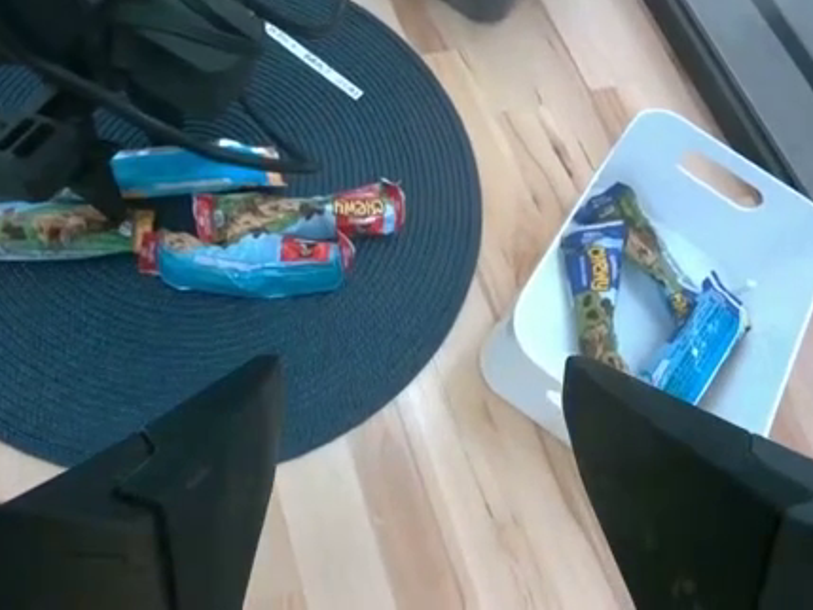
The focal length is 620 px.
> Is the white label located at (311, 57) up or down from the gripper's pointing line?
up
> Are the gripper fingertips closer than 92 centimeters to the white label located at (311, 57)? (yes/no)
yes
